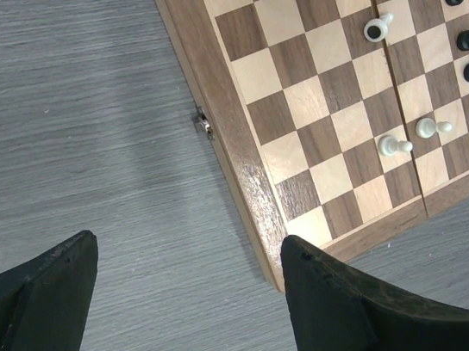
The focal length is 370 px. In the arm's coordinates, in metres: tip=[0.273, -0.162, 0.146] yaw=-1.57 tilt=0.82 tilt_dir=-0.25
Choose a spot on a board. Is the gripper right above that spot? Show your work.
Board: at (302, 91)
Where the gripper would land: (144, 204)
Error right in the picture ≈ 0.110 m
Error up in the picture ≈ 0.082 m
Picture right, in the arm's axes = (cos(yaw), sin(yaw)) = (cos(-1.57), sin(-1.57)) = (0.001, -1.000)
Picture up, in the arm's axes = (-sin(yaw), cos(yaw)) = (1.000, 0.001)
Move = error right · picture right + error up · picture up = 0.110 · (0.001, -1.000) + 0.082 · (1.000, 0.001) = (0.082, -0.110) m
New position = tip + move = (0.273, -0.162) + (0.082, -0.110) = (0.355, -0.272) m
Length of the move = √(0.082² + (-0.110)²) = 0.137 m
Lined up (within 0.02 m)? 0.137 ≥ 0.02, so no
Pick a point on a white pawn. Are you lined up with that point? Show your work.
White pawn: at (390, 145)
Where the gripper would land: (144, 204)
Error right in the picture ≈ 0.183 m
Error up in the picture ≈ 0.045 m
Picture right, in the arm's axes = (cos(yaw), sin(yaw)) = (cos(-1.57), sin(-1.57)) = (0.001, -1.000)
Picture up, in the arm's axes = (-sin(yaw), cos(yaw)) = (1.000, 0.001)
Move = error right · picture right + error up · picture up = 0.183 · (0.001, -1.000) + 0.045 · (1.000, 0.001) = (0.045, -0.183) m
New position = tip + move = (0.273, -0.162) + (0.045, -0.183) = (0.318, -0.345) m
Length of the move = √(0.045² + (-0.183)²) = 0.188 m
Lined up (within 0.02 m)? 0.188 ≥ 0.02, so no
